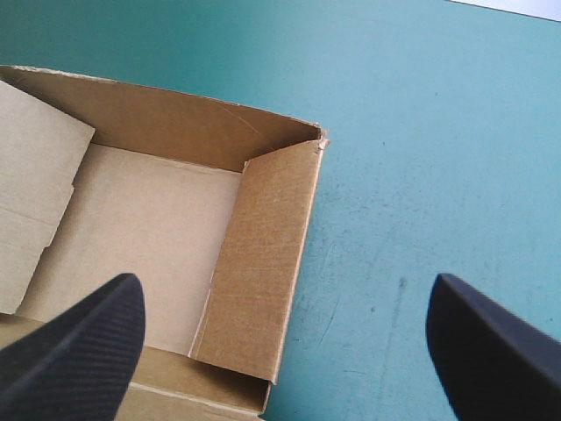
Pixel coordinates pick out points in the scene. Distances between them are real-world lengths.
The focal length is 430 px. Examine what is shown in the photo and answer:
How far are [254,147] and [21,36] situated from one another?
1.068ft

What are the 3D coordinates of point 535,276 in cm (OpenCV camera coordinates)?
(23.5, 8.0, 40.3)

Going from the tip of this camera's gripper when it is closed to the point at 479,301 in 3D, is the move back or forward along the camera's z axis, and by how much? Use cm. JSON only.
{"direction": "back", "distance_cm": 2.1}

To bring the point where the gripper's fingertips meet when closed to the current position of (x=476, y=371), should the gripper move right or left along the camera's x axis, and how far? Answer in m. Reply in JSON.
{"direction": "right", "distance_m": 0.042}

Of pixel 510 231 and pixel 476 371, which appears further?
pixel 510 231

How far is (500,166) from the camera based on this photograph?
445mm

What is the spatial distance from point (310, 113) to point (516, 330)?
1.288 ft

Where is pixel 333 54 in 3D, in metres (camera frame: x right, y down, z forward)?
(0.061, -0.154, 0.494)

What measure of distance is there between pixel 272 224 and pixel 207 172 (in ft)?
0.47

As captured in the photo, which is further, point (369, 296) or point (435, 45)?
point (435, 45)

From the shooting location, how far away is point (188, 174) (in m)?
0.44

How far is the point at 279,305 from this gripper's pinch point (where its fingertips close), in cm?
15.2

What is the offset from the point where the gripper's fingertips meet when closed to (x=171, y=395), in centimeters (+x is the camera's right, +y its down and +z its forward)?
(-6.0, 7.8, 11.3)

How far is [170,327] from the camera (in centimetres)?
38.2

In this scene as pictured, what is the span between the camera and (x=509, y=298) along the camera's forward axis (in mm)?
395

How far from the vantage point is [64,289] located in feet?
1.29

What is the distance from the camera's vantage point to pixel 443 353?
111 mm

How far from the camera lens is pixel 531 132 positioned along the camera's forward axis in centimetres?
46.0

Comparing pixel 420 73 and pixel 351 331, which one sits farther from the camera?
pixel 420 73

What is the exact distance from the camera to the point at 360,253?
0.41 m

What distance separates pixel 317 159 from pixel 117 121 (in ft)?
0.62

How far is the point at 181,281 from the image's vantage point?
39.7cm

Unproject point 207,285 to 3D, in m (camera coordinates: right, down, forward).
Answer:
(-0.066, 0.087, 0.396)

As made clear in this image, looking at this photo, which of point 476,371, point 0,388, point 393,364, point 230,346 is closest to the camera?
point 0,388

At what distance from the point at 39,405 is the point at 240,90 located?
0.43 m

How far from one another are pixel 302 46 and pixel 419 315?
312mm

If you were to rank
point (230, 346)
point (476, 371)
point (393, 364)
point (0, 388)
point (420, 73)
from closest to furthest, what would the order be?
1. point (0, 388)
2. point (476, 371)
3. point (230, 346)
4. point (393, 364)
5. point (420, 73)
